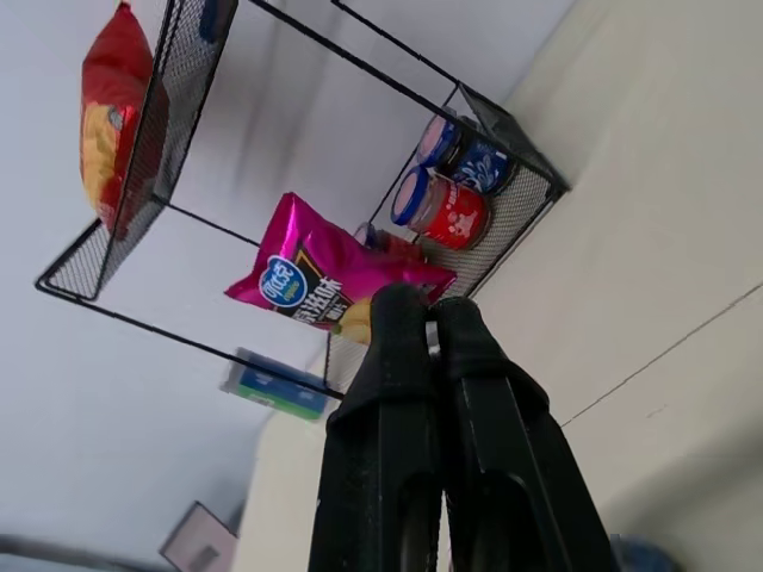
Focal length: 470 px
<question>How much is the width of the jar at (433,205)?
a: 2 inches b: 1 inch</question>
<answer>a</answer>
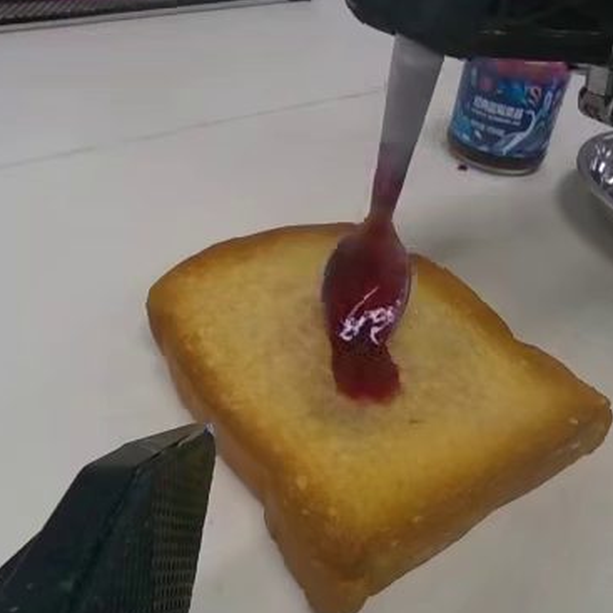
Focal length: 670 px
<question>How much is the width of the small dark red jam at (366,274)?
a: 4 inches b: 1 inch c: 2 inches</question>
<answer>b</answer>
